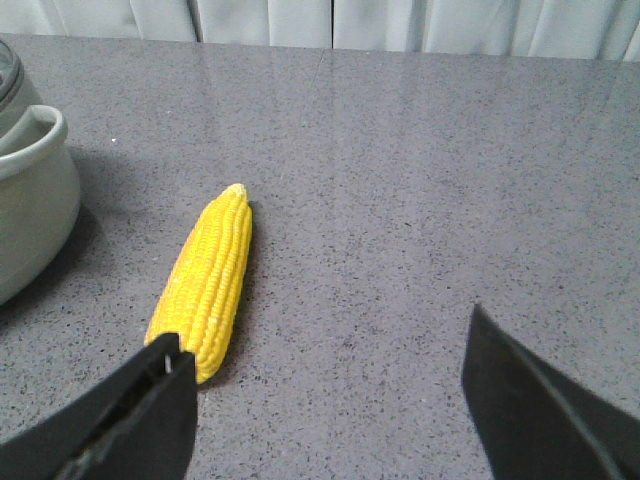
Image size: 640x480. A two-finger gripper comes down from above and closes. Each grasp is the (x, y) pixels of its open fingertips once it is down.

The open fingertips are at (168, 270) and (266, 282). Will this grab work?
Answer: Yes

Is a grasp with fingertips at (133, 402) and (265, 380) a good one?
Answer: No

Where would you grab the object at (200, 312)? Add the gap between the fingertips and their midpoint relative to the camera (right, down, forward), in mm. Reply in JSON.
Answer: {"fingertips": [[161, 279], [267, 273]], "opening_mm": 78, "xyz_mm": [-75, 35, 363]}

